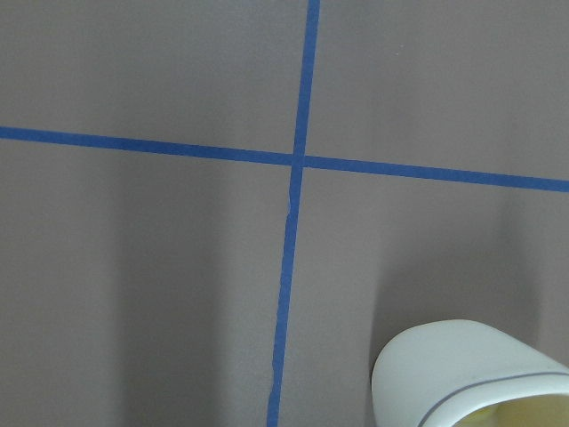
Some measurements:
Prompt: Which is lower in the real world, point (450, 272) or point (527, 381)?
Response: point (450, 272)

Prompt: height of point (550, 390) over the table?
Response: about 13.9 cm

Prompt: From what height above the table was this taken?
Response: about 35.3 cm

